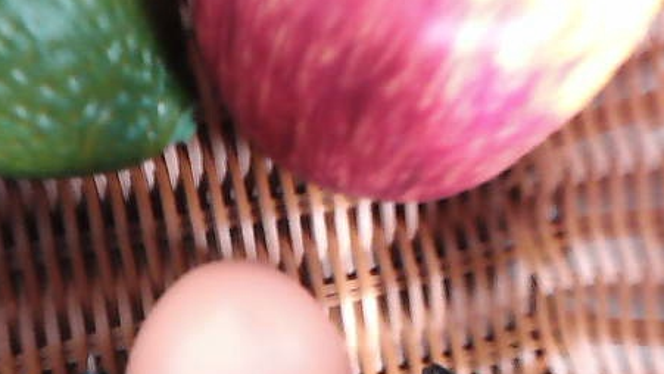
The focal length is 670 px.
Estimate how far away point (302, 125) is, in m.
0.097
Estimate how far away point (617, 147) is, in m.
0.131
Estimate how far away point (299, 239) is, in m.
0.148
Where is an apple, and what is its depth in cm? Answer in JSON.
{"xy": [404, 28], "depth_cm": 8.0}
